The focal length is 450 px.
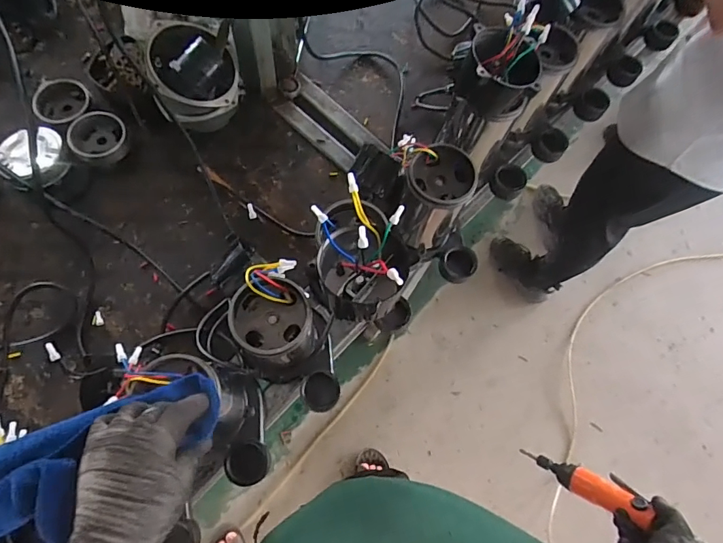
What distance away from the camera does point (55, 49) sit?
2.665 feet

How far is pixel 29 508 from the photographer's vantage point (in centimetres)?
38.5

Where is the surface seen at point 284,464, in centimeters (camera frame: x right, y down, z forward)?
(-23.2, 57.8, 134.0)

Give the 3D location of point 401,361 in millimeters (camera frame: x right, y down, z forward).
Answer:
(131, 297, 1474)

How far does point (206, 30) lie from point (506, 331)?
127.4 centimetres

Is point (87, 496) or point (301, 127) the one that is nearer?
point (87, 496)

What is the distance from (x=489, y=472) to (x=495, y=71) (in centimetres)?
121.7

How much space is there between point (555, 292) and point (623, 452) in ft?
1.807

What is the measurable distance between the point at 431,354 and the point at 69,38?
48.92 inches

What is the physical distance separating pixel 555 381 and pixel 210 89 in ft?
4.461

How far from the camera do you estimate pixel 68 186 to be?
2.334 ft

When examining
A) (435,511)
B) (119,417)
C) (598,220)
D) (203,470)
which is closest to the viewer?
(435,511)

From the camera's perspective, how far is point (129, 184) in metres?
0.744

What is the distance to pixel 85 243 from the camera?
0.676 metres

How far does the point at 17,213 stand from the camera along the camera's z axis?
2.336 ft

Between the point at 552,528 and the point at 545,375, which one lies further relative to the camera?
the point at 545,375

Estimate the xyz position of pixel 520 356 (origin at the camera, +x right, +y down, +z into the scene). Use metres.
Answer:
(0.539, 0.290, 1.519)

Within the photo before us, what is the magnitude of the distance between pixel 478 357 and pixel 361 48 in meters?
1.038

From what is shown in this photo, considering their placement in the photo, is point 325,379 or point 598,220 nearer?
point 325,379

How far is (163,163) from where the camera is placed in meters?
0.756

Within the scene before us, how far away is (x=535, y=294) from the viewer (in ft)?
5.154

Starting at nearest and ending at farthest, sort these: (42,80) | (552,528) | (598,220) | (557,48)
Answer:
1. (557,48)
2. (42,80)
3. (598,220)
4. (552,528)

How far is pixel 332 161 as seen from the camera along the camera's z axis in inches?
30.70
